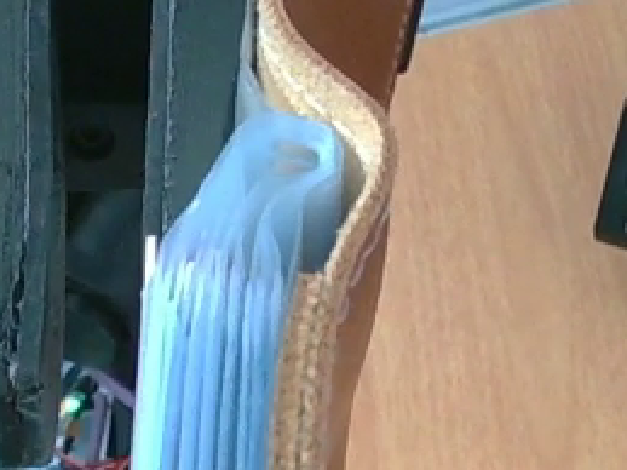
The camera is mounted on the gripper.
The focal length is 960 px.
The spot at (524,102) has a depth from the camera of 0.571 metres.
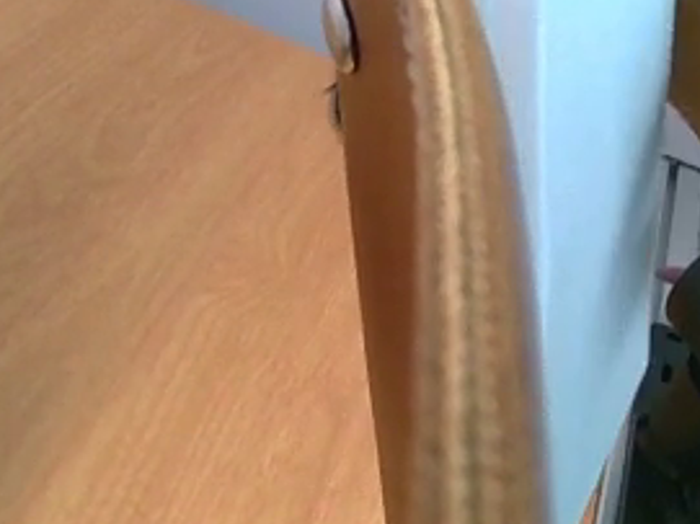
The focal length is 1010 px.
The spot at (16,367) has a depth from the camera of 0.496 metres.
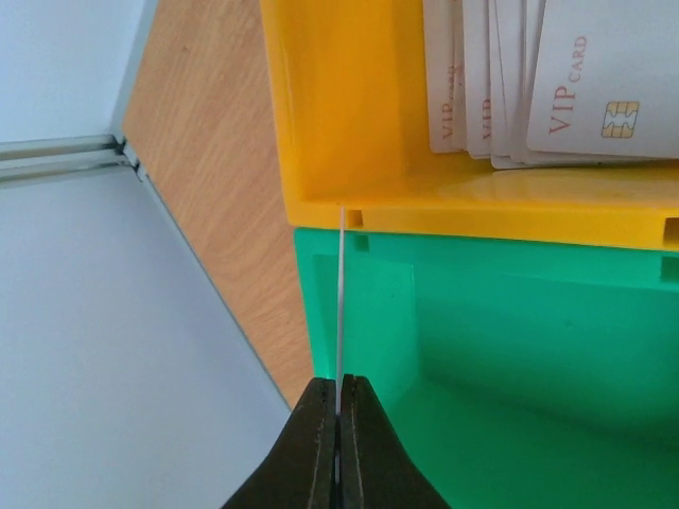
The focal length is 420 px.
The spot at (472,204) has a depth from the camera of 0.118 metres.
